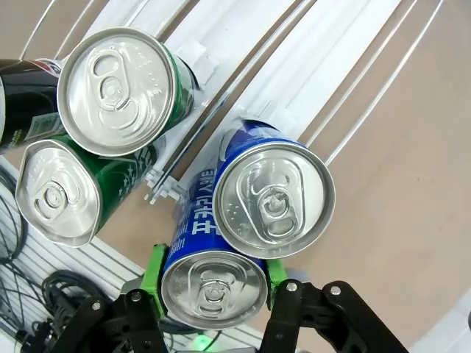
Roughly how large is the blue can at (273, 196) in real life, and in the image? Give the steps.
Actual size ≈ 5.0 cm
Endpoints: (261, 257), (285, 137)
Apparent size = √((285 - 261)² + (257 - 137)²) = 122 px
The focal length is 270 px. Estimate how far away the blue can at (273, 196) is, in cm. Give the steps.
Distance = focal length · actual size / apparent size = 270 · 5.0 / 122 = 11.1 cm
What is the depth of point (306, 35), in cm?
20.6
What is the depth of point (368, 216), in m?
0.271
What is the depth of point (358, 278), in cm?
29.8
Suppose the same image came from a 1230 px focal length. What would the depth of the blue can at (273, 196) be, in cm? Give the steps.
Distance = focal length · actual size / apparent size = 1230 · 5.0 / 122 = 50.4 cm
